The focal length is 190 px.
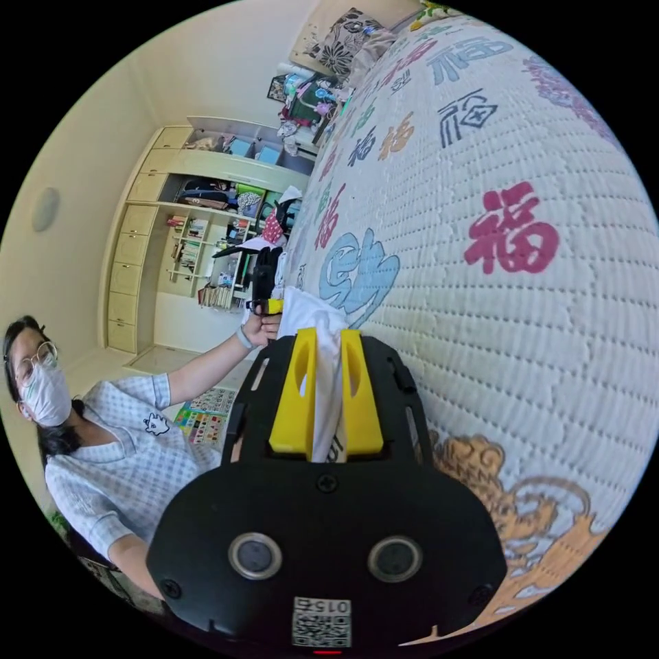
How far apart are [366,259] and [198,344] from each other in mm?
3021

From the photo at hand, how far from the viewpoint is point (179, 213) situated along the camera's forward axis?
5.572 feet

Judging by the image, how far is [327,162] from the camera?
0.44m

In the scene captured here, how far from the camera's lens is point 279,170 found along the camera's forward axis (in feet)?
5.67

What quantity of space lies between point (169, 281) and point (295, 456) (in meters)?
3.13

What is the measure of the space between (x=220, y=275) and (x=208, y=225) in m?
0.74

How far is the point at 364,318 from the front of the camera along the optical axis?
0.463 feet

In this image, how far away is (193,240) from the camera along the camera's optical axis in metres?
2.02

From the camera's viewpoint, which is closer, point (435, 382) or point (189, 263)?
point (435, 382)

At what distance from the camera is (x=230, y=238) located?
2.07 meters

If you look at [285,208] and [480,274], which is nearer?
[480,274]

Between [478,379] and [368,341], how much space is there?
6.0cm

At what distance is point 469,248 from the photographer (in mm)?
69

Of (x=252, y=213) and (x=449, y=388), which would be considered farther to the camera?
(x=252, y=213)

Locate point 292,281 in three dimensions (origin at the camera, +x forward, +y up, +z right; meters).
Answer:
(0.477, 0.136, -0.100)

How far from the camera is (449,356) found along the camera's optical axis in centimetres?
7.4

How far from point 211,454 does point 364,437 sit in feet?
1.61

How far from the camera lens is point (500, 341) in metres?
0.05

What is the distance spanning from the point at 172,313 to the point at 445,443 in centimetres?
316.8

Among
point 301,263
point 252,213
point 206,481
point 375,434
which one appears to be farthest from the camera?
point 252,213

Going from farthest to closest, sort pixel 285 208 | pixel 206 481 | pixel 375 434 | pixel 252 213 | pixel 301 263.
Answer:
pixel 252 213, pixel 285 208, pixel 301 263, pixel 375 434, pixel 206 481

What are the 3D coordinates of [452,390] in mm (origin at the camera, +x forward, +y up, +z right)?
(70, -23, 50)

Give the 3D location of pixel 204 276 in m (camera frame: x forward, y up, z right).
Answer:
(2.185, 0.769, -1.688)
